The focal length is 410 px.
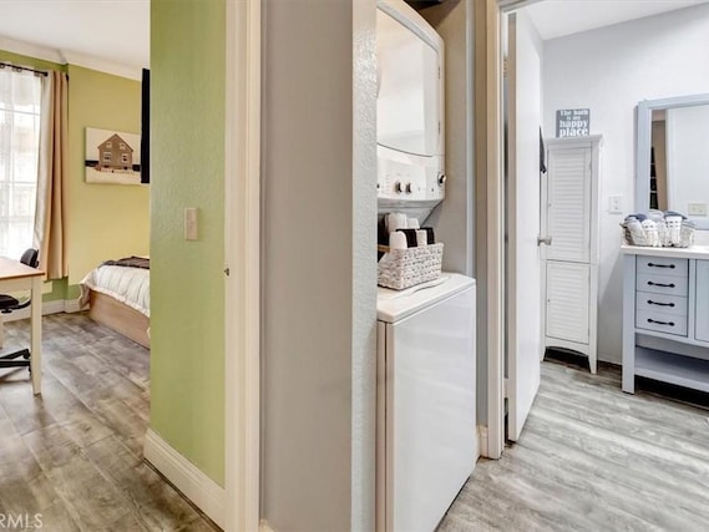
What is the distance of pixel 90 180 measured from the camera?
4218 millimetres

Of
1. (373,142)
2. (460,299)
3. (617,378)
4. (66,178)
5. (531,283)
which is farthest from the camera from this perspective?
(66,178)

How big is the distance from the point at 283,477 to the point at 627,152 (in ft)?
10.3

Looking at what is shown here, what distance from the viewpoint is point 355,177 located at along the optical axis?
104 centimetres

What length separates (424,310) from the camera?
1.28 m

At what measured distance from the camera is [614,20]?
2.91 m

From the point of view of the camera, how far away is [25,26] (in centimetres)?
338

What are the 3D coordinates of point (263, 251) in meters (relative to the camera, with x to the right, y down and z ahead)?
(-0.29, -0.05, 1.27)

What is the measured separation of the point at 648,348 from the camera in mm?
2773

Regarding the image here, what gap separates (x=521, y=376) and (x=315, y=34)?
1786 millimetres

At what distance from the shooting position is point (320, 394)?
1123 millimetres

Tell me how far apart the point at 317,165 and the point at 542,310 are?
8.14 ft

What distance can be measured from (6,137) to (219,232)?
3850mm

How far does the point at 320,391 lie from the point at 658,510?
1.44m

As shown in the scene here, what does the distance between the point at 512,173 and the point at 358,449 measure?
1.44m

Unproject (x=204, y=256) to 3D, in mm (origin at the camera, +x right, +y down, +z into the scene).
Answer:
(-535, -36, 1438)

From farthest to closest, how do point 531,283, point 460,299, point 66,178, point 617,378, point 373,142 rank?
point 66,178, point 617,378, point 531,283, point 460,299, point 373,142

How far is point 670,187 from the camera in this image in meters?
2.79

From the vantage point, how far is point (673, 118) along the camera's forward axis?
2781mm

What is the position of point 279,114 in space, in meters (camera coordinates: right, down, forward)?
(-0.23, -0.46, 1.21)

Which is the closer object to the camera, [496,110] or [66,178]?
[496,110]

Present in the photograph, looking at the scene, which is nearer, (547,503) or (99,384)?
(547,503)
